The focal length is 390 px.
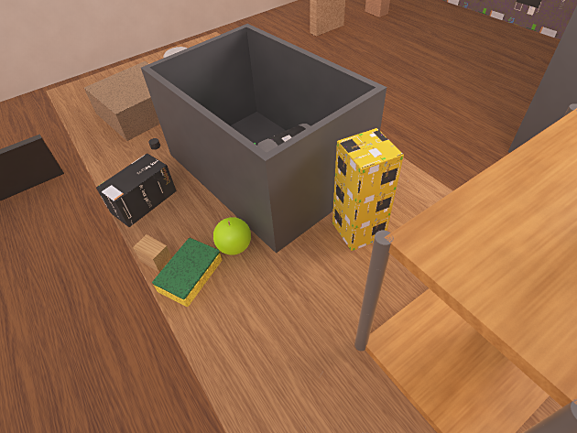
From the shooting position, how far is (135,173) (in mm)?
746

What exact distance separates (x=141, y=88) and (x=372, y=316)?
2.569 feet

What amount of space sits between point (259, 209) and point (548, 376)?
44.0 centimetres

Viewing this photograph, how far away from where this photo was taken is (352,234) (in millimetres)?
668

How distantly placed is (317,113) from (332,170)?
0.186 meters

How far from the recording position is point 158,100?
0.747 meters

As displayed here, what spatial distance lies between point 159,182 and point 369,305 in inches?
19.12

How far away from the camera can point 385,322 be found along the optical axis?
0.595m

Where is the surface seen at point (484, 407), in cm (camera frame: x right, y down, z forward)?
(24.8, 24.1, 51.8)

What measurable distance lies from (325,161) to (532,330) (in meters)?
0.388

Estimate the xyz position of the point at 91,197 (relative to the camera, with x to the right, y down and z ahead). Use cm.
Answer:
(-98.1, -9.9, 190.6)

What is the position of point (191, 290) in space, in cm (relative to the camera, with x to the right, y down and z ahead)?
(-15.7, 11.8, 63.4)

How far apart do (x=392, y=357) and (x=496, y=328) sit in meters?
0.257

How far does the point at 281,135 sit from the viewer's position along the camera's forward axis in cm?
79.9

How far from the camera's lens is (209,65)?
81.3cm

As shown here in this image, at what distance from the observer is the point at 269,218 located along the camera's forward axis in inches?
25.03

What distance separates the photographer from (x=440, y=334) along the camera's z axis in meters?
0.581

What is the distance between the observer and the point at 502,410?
1.690 ft
